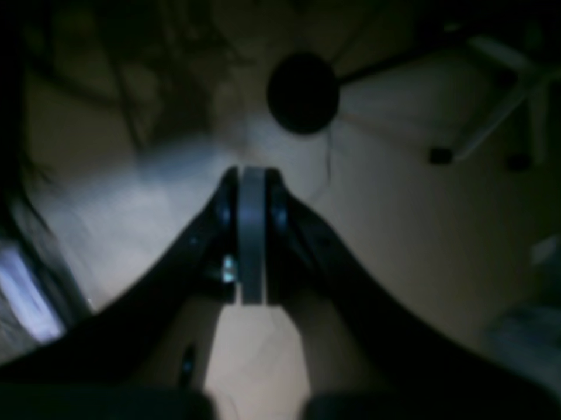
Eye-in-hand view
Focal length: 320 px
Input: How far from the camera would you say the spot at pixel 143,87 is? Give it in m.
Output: Roughly 0.202 m
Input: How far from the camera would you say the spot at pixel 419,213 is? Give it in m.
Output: Roughly 0.262 m
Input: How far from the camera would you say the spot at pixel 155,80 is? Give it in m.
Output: Roughly 0.203 m
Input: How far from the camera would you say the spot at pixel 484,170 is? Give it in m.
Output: Roughly 0.272 m
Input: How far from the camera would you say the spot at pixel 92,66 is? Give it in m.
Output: Roughly 0.191 m
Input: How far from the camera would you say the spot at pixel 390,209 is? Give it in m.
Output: Roughly 0.255 m
